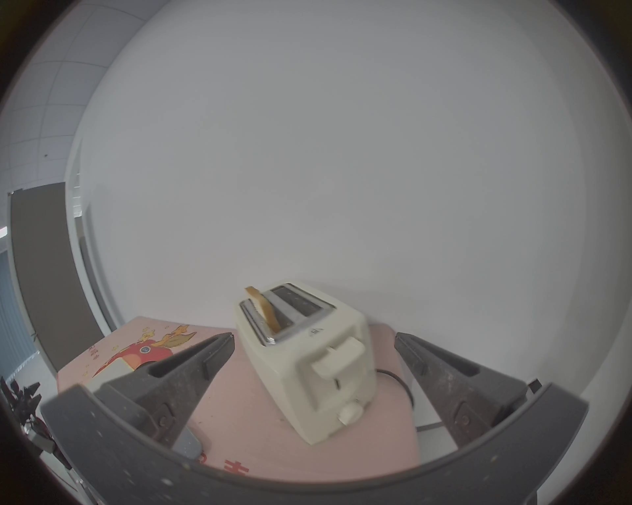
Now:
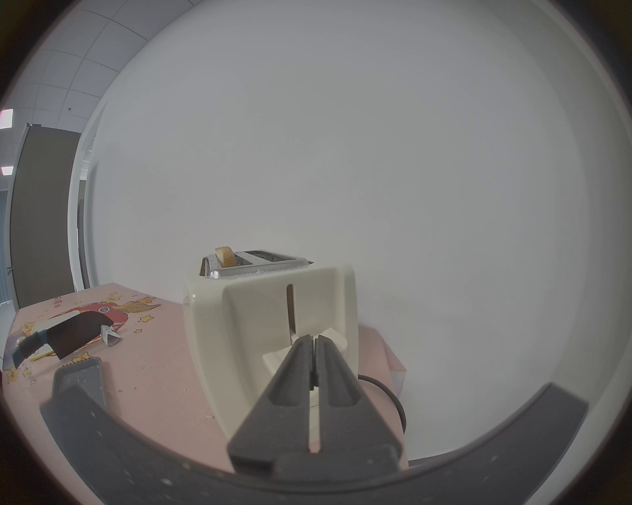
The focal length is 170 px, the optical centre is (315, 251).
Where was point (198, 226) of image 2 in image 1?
[215, 260]
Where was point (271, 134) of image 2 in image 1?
[264, 165]
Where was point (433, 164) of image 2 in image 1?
[425, 174]
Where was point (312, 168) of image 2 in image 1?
[311, 197]
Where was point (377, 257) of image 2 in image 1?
[380, 268]
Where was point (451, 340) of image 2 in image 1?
[452, 324]
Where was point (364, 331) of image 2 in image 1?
[376, 328]
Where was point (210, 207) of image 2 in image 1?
[221, 242]
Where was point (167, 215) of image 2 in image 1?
[180, 252]
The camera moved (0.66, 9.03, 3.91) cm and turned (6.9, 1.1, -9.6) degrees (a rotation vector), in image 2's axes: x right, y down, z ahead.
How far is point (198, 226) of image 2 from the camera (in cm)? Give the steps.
Match in image 1: (215, 260)
Lens distortion: too large to triangulate
Estimated depth: about 36.7 cm
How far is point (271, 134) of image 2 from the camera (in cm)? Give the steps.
Match in image 1: (264, 165)
Lens distortion: too large to triangulate
Estimated depth: about 31.2 cm
